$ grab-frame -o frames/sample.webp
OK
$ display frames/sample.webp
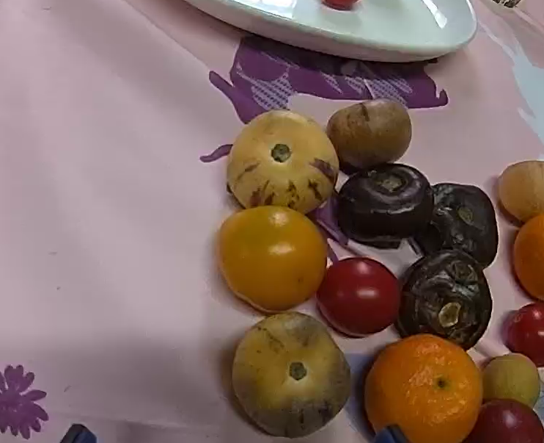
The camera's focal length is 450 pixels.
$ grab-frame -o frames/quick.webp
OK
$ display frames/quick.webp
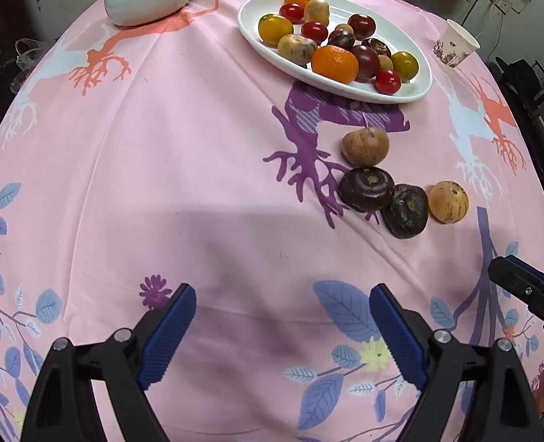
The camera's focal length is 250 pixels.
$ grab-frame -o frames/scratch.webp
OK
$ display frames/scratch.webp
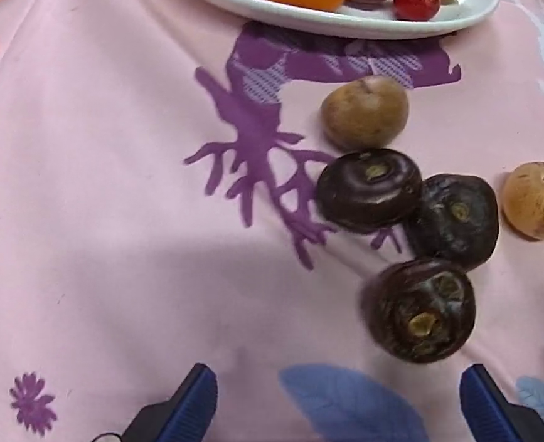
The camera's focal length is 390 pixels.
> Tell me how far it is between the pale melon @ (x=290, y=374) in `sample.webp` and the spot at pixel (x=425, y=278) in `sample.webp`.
7.1 cm
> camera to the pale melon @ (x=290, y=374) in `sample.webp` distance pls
13.8 cm
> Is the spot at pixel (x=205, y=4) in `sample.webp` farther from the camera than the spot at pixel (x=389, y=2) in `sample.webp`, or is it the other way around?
the spot at pixel (x=389, y=2) in `sample.webp`
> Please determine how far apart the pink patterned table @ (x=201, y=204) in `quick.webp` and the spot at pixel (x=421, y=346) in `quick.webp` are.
16.3 cm
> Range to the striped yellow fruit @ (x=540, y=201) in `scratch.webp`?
15.1 cm
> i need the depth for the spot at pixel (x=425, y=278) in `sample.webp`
17.3 cm
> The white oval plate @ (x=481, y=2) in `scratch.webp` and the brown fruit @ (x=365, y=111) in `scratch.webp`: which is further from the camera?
the white oval plate
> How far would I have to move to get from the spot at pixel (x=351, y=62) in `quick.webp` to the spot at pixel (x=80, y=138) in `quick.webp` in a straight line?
27.0 cm
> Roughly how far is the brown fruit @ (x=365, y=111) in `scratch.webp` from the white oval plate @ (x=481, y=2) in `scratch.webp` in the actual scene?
16.3 cm
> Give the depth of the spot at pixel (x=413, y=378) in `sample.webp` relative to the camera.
14.3 cm
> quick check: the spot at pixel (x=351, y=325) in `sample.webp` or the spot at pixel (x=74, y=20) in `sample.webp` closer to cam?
the spot at pixel (x=351, y=325) in `sample.webp`
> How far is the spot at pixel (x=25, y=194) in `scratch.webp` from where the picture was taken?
16.9 cm
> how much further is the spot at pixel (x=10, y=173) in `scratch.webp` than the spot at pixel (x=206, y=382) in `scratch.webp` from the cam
6.6 cm
